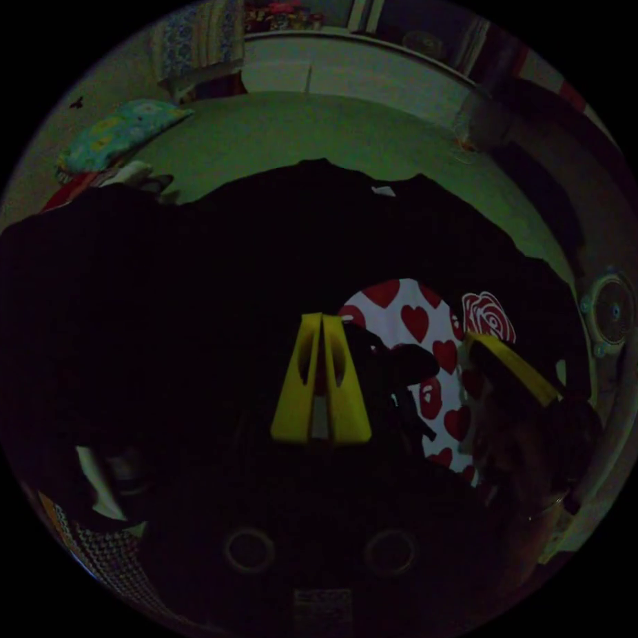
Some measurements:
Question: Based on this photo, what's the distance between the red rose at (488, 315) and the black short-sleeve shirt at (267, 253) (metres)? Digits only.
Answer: 0.441

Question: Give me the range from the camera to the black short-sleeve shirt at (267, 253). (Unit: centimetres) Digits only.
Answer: 29.6

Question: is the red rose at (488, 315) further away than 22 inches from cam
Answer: no

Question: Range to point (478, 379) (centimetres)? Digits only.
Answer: 26.7

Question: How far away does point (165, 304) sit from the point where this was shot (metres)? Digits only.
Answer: 0.248

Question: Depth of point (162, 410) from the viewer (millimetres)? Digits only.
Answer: 204

